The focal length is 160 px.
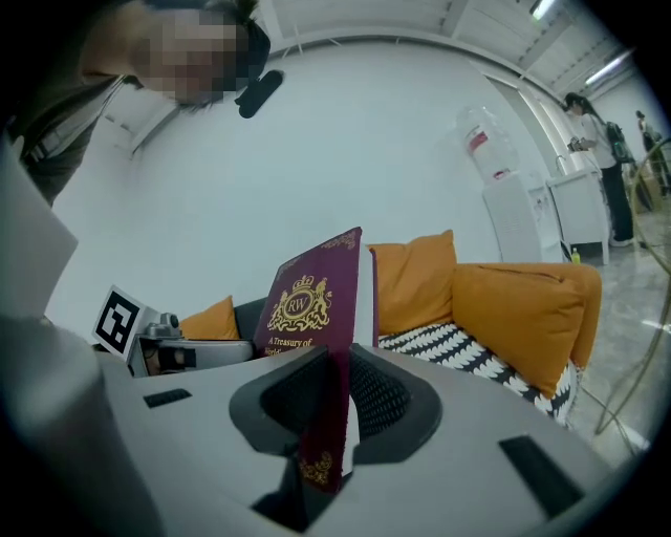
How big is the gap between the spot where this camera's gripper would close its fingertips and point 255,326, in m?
0.749

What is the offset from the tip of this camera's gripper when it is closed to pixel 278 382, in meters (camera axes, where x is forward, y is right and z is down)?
(-0.044, -0.020, 0.001)

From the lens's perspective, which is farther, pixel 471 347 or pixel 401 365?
pixel 471 347

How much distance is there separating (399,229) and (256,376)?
0.812 m

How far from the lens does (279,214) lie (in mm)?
770

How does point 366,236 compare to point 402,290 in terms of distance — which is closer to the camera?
point 402,290

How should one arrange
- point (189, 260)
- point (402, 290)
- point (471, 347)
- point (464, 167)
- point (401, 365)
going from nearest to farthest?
1. point (401, 365)
2. point (471, 347)
3. point (402, 290)
4. point (464, 167)
5. point (189, 260)

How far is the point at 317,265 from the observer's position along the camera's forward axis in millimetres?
151

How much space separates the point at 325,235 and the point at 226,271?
0.587m

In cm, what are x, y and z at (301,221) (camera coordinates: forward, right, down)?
(76.8, -17.3, -22.9)

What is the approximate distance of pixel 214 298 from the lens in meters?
0.792

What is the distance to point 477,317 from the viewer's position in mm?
285

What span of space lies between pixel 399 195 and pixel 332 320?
0.821 m

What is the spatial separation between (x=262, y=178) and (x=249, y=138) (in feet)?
1.163

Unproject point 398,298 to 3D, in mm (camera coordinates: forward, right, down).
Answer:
(504, 211, 104)

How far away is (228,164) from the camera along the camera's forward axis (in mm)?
777

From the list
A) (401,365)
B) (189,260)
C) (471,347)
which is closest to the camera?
(401,365)

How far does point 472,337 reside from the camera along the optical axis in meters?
0.307

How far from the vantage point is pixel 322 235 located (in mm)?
767

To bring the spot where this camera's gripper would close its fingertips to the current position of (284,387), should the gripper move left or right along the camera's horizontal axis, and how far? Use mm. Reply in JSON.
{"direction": "left", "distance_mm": 18}

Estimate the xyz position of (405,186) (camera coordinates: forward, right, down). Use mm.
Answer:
(742, 365, -429)

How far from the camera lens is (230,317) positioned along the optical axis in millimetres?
672

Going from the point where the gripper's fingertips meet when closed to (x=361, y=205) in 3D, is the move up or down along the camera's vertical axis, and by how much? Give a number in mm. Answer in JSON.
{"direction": "up", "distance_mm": 366}

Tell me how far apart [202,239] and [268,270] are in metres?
0.501

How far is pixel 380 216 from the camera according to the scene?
75.4 cm

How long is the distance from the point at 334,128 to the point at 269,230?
70.6 cm

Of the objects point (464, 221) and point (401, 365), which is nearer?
point (401, 365)
